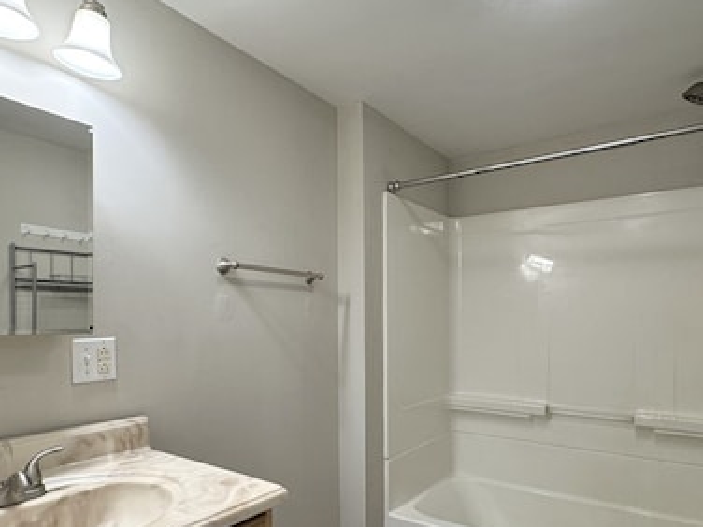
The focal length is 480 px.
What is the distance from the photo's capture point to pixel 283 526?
1735 millimetres

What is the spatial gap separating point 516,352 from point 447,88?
1.40 m

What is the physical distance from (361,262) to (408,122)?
0.80 m

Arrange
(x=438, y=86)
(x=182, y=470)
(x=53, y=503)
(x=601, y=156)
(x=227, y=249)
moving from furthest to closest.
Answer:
(x=601, y=156), (x=438, y=86), (x=227, y=249), (x=182, y=470), (x=53, y=503)

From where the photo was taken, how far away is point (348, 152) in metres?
2.23

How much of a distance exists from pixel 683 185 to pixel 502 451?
1.61 meters

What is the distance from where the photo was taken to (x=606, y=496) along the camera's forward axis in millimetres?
2269

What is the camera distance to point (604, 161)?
2.57 m

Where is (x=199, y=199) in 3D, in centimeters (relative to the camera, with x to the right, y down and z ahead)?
(-51, -20, 162)

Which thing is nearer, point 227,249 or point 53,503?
point 53,503

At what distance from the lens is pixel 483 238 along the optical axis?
278 centimetres

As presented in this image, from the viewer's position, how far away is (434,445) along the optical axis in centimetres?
252

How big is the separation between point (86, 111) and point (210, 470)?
1.03m

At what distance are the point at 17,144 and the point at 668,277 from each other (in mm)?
2567

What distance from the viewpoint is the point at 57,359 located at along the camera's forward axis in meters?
1.20

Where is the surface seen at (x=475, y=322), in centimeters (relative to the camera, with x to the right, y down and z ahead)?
(72, 36, 275)

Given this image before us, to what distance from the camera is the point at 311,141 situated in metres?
2.12

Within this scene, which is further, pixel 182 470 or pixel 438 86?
pixel 438 86

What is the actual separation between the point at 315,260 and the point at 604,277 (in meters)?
1.47

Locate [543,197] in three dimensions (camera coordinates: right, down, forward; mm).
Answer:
(1051, -338, 2709)

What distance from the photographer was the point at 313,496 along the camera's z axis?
6.20 feet

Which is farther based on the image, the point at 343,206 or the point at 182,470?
the point at 343,206

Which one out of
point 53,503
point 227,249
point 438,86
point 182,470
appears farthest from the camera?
point 438,86
